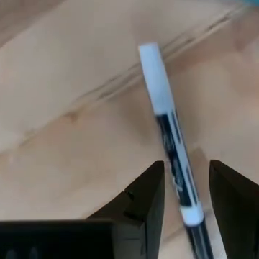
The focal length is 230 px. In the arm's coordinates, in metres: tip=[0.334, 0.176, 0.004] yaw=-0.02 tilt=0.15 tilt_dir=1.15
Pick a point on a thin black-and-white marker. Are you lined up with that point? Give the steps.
Thin black-and-white marker: pixel (168, 144)
Spot straight below the gripper: (185, 167)
Error right in the picture ≈ -0.008 m
Error up in the picture ≈ 0.012 m
Picture right, in the arm's axes = (cos(yaw), sin(yaw)) = (cos(-0.02), sin(-0.02)) = (1.000, -0.020)
Picture up, in the arm's axes = (-sin(yaw), cos(yaw)) = (0.020, 1.000)
Move = error right * picture right + error up * picture up = -0.008 * (1.000, -0.020) + 0.012 * (0.020, 1.000) = (-0.008, 0.012) m
Target = tip + move = (0.334, 0.176) + (-0.008, 0.012) = (0.326, 0.188) m
Distance to move = sqrt((-0.008)^2 + 0.012^2) = 0.014 m
Lined up (within 0.02 m)? 0.014 < 0.02, so yes
